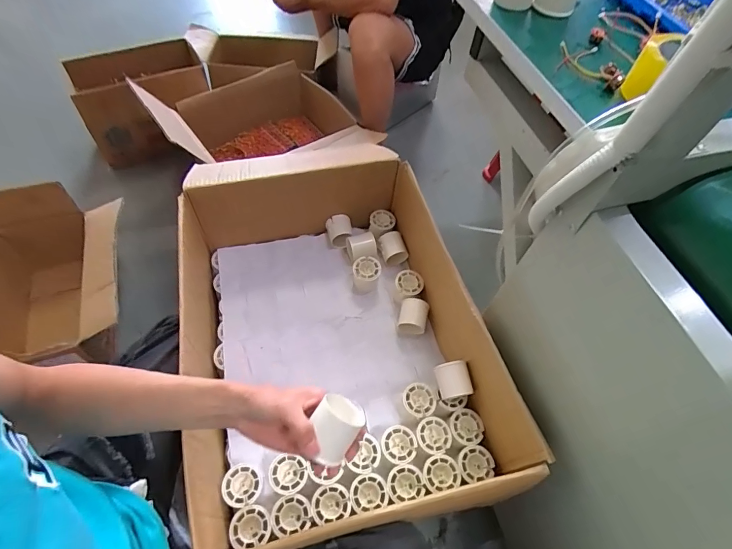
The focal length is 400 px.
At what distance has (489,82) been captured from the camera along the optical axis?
1.441 m

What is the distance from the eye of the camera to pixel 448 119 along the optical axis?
1.601 metres

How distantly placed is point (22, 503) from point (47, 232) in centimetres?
95.8

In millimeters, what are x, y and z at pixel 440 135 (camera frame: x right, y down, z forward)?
(308, -574, 1635)

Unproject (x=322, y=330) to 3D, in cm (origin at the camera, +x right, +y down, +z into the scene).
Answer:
(-8.2, 10.5, 74.3)

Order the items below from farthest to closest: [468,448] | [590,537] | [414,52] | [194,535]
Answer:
[414,52]
[590,537]
[468,448]
[194,535]

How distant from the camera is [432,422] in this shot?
2.086ft

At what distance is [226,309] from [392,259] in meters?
0.345

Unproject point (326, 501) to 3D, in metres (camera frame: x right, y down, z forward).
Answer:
(-0.057, 0.325, 0.569)

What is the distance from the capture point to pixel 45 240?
3.231 ft

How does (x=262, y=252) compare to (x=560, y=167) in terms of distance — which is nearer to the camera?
(x=560, y=167)

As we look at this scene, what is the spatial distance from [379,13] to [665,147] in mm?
907

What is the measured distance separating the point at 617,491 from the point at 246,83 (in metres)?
1.389

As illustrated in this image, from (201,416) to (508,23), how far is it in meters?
0.647

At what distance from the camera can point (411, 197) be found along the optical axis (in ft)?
2.654

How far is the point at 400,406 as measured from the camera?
27.13 inches

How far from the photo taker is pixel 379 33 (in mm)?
1043

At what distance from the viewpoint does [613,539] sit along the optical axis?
27.08 inches

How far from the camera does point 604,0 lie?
0.590 m

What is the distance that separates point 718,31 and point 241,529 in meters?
0.720

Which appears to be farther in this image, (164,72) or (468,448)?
(164,72)

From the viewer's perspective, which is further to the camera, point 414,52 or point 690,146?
point 414,52

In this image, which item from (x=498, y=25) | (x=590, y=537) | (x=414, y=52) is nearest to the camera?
(x=498, y=25)
